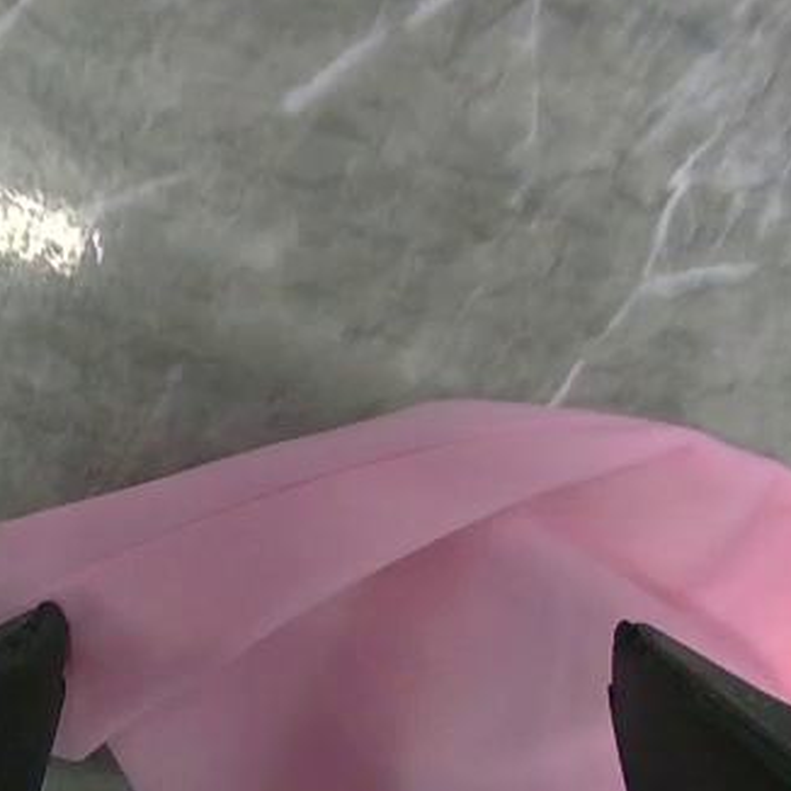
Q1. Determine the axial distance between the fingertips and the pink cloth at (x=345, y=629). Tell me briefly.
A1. To be level with the pink cloth at (x=345, y=629), the gripper must still advance 2.0 centimeters.

